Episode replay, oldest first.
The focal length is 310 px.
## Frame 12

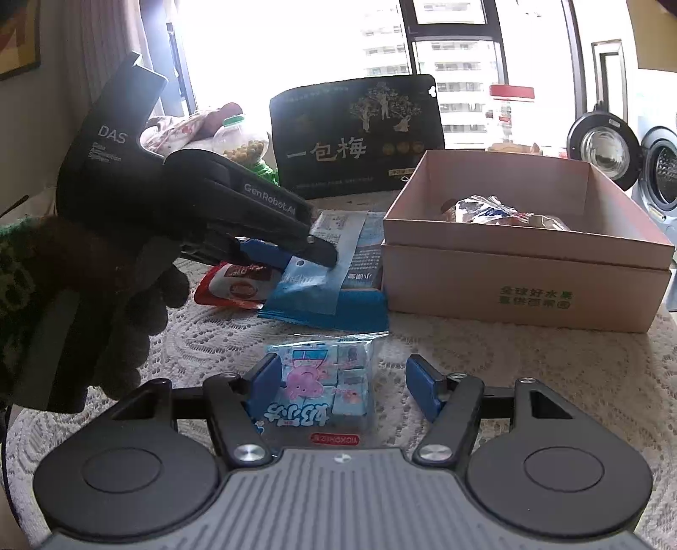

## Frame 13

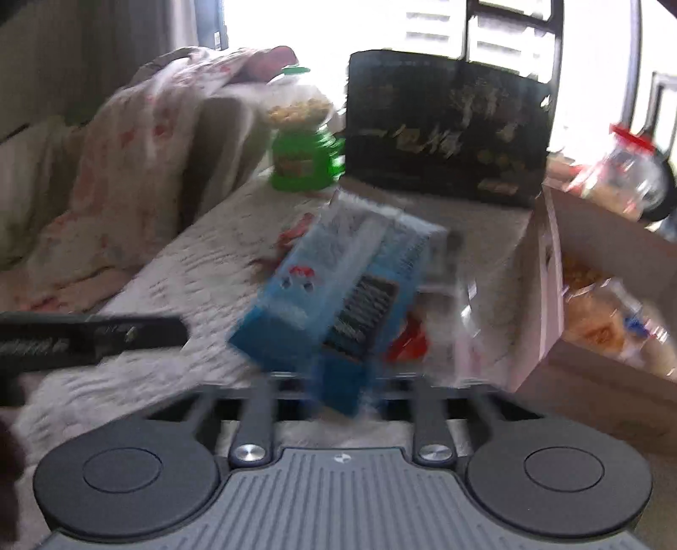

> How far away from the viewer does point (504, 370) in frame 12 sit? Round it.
0.15 meters
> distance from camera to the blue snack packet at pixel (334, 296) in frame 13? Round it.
0.15 meters
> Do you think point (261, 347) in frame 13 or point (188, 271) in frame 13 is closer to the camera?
Point (261, 347) in frame 13
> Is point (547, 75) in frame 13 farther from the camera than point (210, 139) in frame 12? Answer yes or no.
Yes
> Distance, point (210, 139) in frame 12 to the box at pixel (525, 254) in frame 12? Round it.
0.55 meters
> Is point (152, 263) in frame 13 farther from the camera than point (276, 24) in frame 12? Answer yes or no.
No
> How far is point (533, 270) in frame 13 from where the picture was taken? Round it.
0.20 meters
